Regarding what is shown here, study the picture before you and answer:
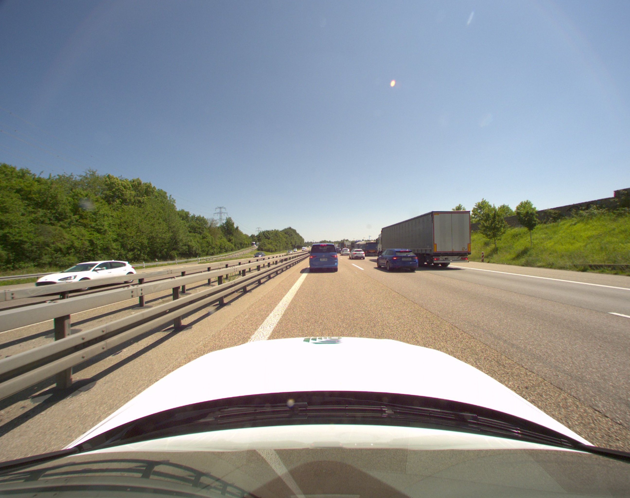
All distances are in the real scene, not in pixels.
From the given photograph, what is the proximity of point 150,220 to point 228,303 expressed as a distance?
4858 cm

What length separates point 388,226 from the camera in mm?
26462

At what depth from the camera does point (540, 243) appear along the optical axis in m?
23.0

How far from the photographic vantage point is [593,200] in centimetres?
2249

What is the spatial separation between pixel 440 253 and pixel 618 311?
10.5 m

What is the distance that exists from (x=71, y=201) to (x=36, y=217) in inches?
253

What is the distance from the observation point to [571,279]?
1048 cm

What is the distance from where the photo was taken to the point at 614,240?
54.4ft

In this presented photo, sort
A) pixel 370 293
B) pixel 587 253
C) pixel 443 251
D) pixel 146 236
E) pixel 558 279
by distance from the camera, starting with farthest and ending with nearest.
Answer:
1. pixel 146 236
2. pixel 587 253
3. pixel 443 251
4. pixel 558 279
5. pixel 370 293

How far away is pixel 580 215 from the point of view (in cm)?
2303

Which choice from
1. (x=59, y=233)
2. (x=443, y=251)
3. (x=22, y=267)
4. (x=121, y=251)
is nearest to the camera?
(x=443, y=251)

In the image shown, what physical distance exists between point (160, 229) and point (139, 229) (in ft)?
12.0

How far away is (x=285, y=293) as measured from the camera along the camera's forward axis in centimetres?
821

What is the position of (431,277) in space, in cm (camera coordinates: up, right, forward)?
(-150, 579, 1213)

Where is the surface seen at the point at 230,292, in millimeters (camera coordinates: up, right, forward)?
(-1205, -2401, 6358)

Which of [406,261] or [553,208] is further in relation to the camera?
[553,208]

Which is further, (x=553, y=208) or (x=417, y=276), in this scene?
(x=553, y=208)

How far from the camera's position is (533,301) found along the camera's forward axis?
6.47m

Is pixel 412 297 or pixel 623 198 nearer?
pixel 412 297

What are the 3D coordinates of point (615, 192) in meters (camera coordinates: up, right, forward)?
(4.76, 25.88, 20.60)

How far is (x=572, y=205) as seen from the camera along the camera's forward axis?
24.4 m

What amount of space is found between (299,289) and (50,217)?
129 ft

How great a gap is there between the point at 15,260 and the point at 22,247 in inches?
61.3
